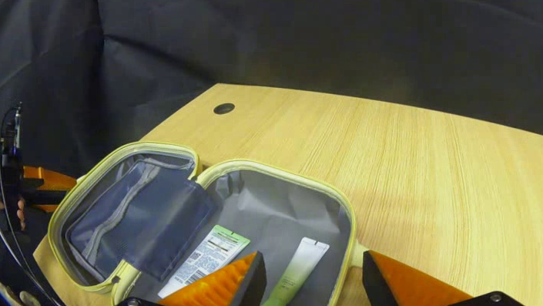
From this vantage point, how far off is the wooden table at [430, 175], in cm? A rough figure will do. Reply in plain English.
Looking through the camera, the wooden table at [430, 175] is about 38cm away.
Does the surface at [383, 234] lie farther from the camera than the surface at [130, 21]? True or false?
false
Compare the depth of the surface at [156, 225] and the surface at [215, 163]. Which is farther? Reply in plain English.
Ranking the surface at [156, 225] and the surface at [215, 163] by depth, the farther comes out as the surface at [215, 163].
Looking at this photo, is the surface at [411, 274] farther from the camera than the surface at [368, 142]? True or false?
false
Find the distance between the surface at [429, 75] and the camera. Answer in cm. A rough figure will do. Reply in plain English.
The estimated depth of the surface at [429, 75] from the camera is 43cm.
